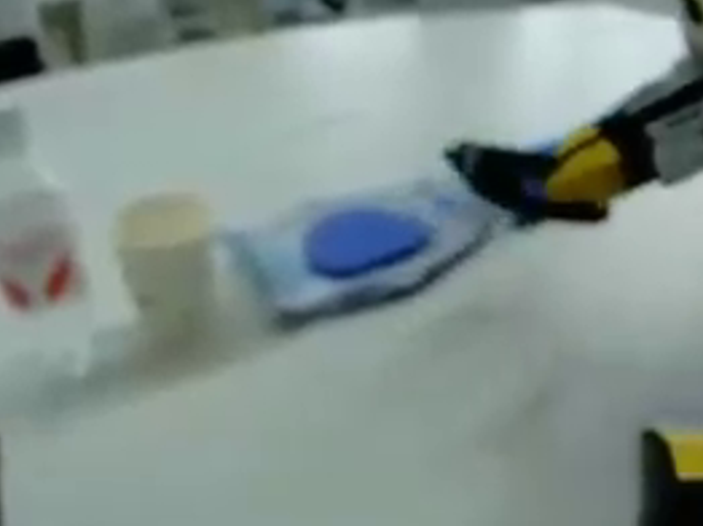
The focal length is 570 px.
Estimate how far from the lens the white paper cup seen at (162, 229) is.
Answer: Roughly 35.0 cm
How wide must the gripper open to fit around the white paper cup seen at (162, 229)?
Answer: Roughly 5.6 cm
